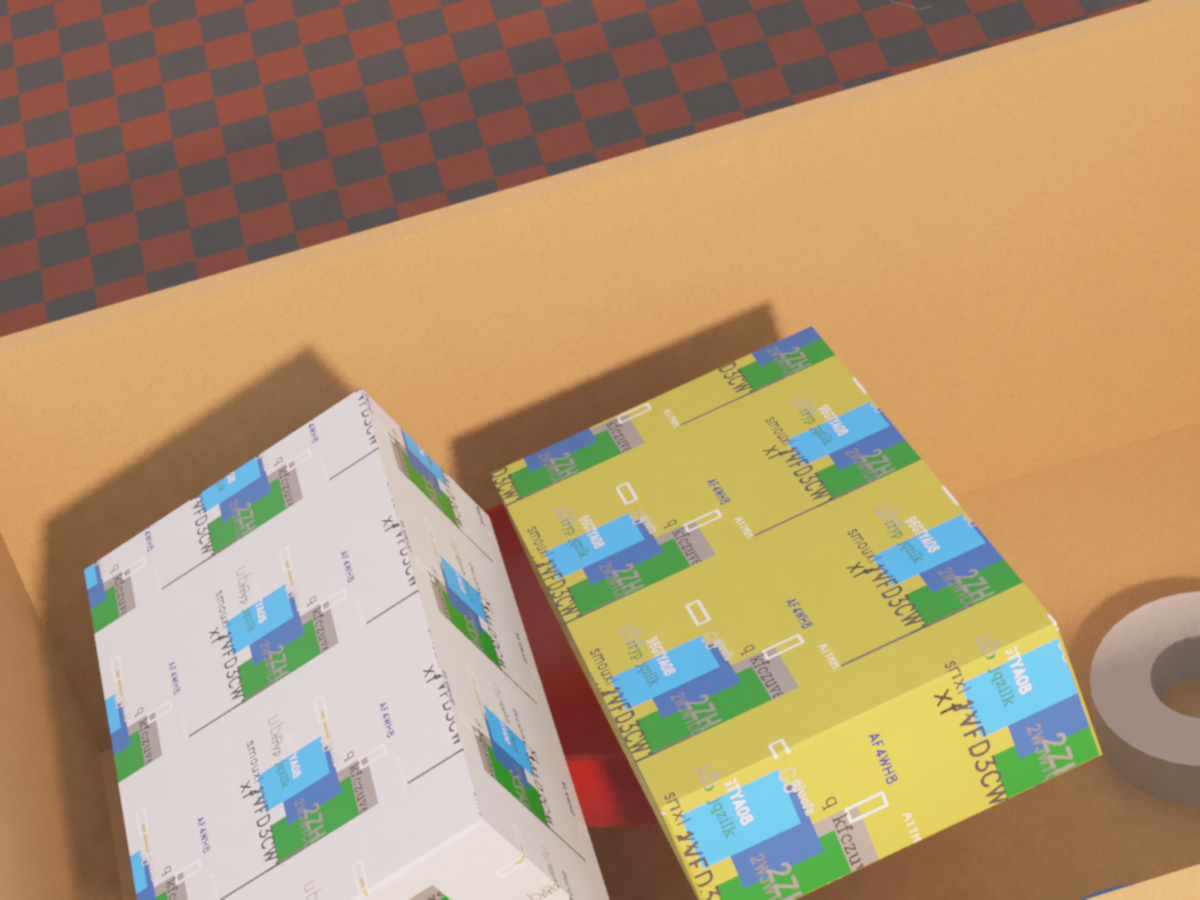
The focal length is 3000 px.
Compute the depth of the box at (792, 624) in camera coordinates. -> 0.716 m.
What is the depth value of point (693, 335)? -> 0.901 m.
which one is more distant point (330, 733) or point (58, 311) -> Point (58, 311).
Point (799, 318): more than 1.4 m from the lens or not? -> Nope.
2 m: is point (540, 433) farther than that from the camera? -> Nope.
